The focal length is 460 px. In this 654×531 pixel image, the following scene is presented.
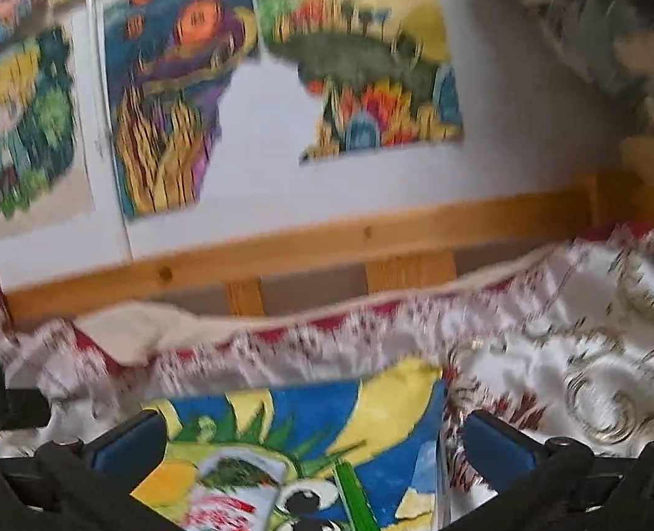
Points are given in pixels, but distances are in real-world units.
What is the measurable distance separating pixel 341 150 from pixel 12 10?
0.688 m

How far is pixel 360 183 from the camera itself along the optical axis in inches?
25.62

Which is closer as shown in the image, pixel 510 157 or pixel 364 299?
pixel 364 299

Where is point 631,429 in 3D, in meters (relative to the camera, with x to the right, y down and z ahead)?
(0.216, 0.110, 0.259)

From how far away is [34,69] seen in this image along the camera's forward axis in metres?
0.647

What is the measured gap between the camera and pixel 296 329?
20.14 inches

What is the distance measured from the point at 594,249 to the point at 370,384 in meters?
0.276

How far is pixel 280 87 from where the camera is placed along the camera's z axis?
2.084 feet

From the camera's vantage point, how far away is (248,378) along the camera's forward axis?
0.517 m

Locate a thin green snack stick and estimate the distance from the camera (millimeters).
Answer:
(356, 504), 315 millimeters

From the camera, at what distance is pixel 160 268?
2.059 feet

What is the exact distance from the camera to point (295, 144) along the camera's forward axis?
649 millimetres

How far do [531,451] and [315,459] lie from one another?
1.105 ft

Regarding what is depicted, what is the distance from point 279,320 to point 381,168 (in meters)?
0.262

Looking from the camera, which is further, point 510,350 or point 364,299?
point 364,299

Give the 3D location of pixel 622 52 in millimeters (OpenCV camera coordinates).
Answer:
(288, -215, 350)

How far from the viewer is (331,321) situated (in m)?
0.514

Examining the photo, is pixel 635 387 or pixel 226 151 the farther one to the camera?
pixel 226 151
